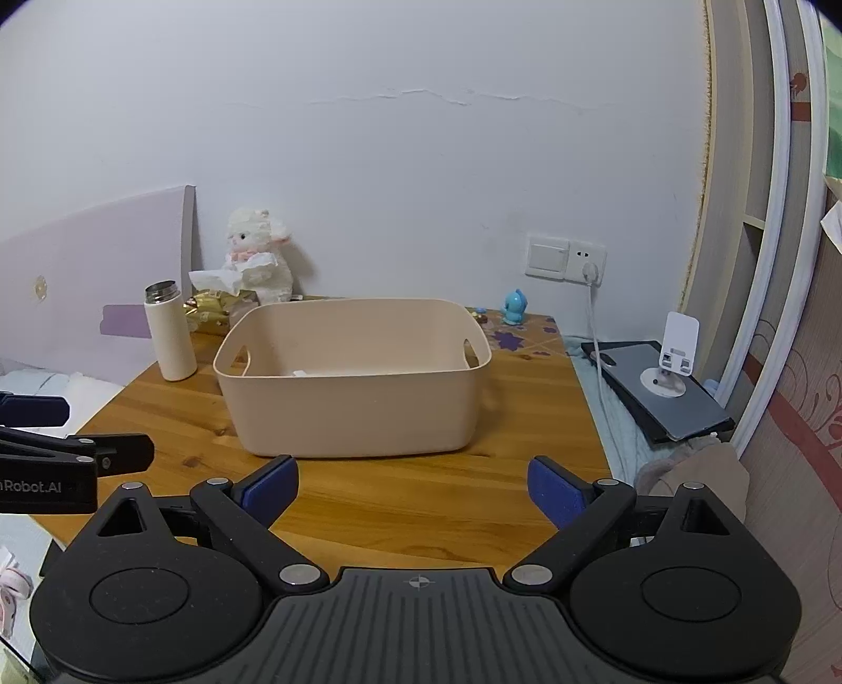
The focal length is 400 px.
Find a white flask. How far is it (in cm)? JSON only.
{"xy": [170, 332], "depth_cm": 51.8}
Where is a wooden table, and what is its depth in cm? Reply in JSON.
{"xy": [532, 411], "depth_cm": 52.8}
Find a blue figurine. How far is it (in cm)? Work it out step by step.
Pixel: (513, 307)
Endpoints: (510, 325), (519, 290)
Span in pixels = √((519 - 510)² + (325 - 290)²) = 36 px
Actual span ≈ 7.3 cm
Distance = focal length · actual span / span in pixels = 400 · 7.3 / 36 = 81.1 cm
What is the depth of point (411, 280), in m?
0.850
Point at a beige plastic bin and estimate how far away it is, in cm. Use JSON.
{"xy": [358, 416], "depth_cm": 38.8}
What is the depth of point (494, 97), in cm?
63.0
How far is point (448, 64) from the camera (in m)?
0.606
